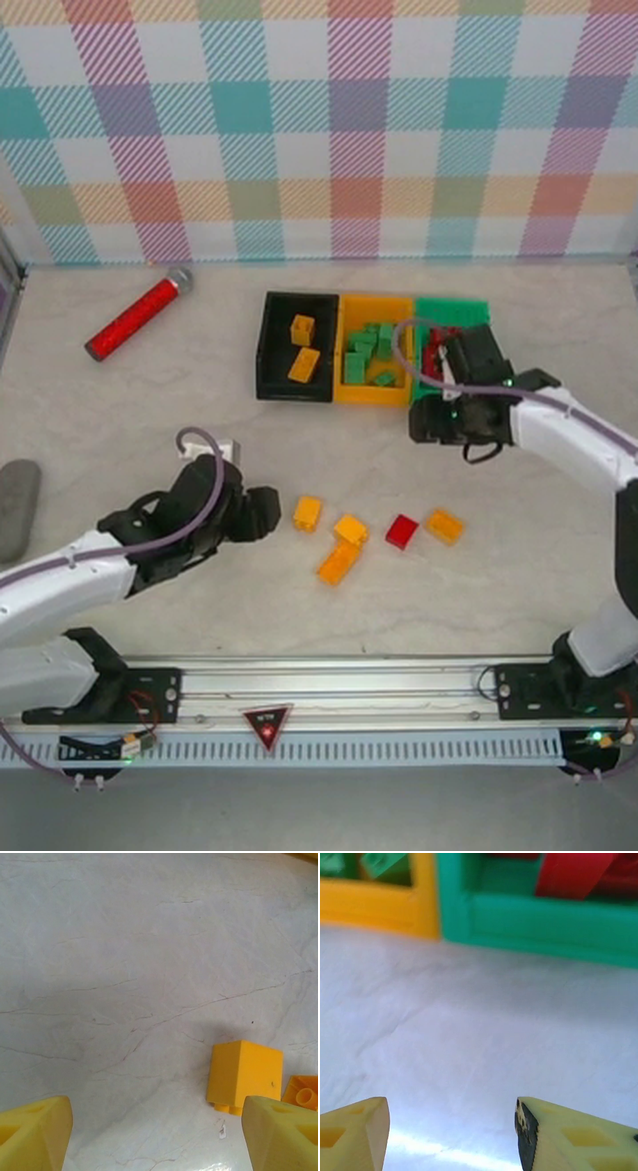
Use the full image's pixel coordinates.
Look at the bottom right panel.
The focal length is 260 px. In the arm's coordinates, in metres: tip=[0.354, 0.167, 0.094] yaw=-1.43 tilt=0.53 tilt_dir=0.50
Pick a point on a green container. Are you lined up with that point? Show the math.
Green container: pixel (550, 919)
Spot straight below the gripper: (475, 1069)
Gap right in the picture ≈ 0.041 m
Gap up in the picture ≈ 0.079 m
Picture right, in the arm's axes = (cos(yaw), sin(yaw)) = (cos(-1.43), sin(-1.43)) = (0.140, -0.990)
Picture up, in the arm's axes = (-sin(yaw), cos(yaw)) = (0.990, 0.140)
Move = gap right × picture right + gap up × picture up = 0.041 × (0.140, -0.990) + 0.079 × (0.990, 0.140) = (0.084, -0.030) m
Target = tip + move = (0.354, 0.167) + (0.084, -0.030) = (0.438, 0.137) m
Distance to move = √(0.084² + (-0.030)²) = 0.089 m
Lined up (within 0.02 m)? 0.089 ≥ 0.02, so no
